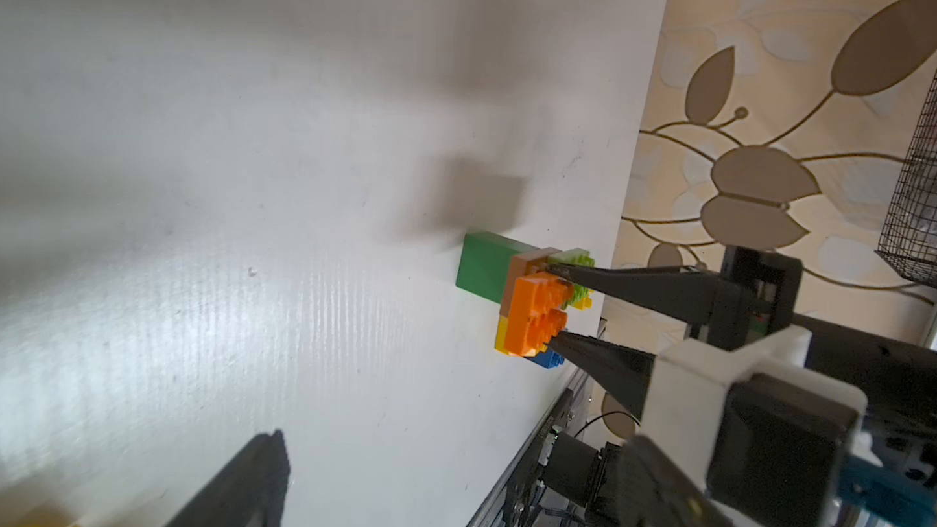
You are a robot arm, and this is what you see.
does the green brick seen at (x=491, y=249) fall within 200 mm of gripper tips
Yes

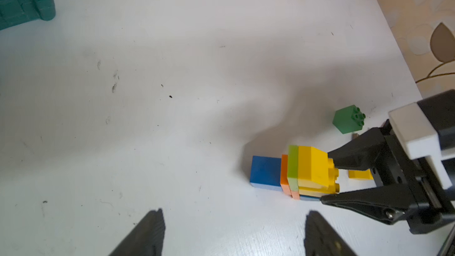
does the blue end brick seen at (x=265, y=173) fall within 300 mm of gripper tips
Yes

